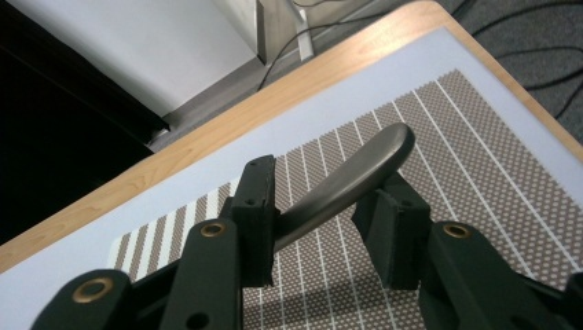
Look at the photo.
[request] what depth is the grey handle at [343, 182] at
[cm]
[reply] 8.8 centimeters
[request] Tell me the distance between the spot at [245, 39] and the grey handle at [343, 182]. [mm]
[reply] 1660 millimeters
